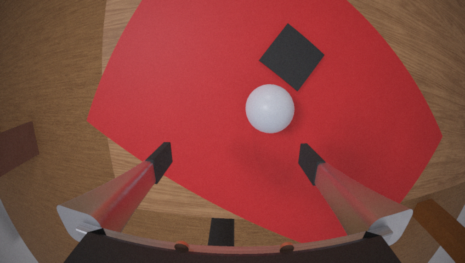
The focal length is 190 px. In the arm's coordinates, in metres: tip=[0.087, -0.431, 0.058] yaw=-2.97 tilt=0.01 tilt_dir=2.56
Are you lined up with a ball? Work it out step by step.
Ball: pixel (270, 108)
Going straight down, the gripper lands at: (234, 123)
Gap right in the picture ≈ 0.036 m
Gap up in the picture ≈ 0.029 m
Picture right, in the arm's axes = (cos(yaw), sin(yaw)) = (cos(-2.97), sin(-2.97)) = (-0.985, -0.171)
Picture up, in the arm's axes = (-sin(yaw), cos(yaw)) = (0.171, -0.985)
Move = gap right · picture right + gap up · picture up = 0.036 · (-0.985, -0.171) + 0.029 · (0.171, -0.985) = (-0.031, -0.035) m
Goal = tip + move = (0.087, -0.431) + (-0.031, -0.035) = (0.056, -0.466) m
Length of the move = √((-0.031)² + (-0.035)²) = 0.047 m
Lined up (within 0.02 m)? 0.047 ≥ 0.02, so no
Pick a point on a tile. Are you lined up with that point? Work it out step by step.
Tile: pixel (291, 57)
Going straight down, the gripper lands at: (234, 123)
Gap right in the picture ≈ 0.072 m
Gap up in the picture ≈ 0.090 m
Picture right, in the arm's axes = (cos(yaw), sin(yaw)) = (cos(-2.97), sin(-2.97)) = (-0.985, -0.171)
Picture up, in the arm's axes = (-sin(yaw), cos(yaw)) = (0.171, -0.985)
Move = gap right · picture right + gap up · picture up = 0.072 · (-0.985, -0.171) + 0.090 · (0.171, -0.985) = (-0.056, -0.101) m
Goal = tip + move = (0.087, -0.431) + (-0.056, -0.101) = (0.031, -0.532) m
Length of the move = √((-0.056)² + (-0.101)²) = 0.115 m
Lined up (within 0.02 m)? 0.115 ≥ 0.02, so no
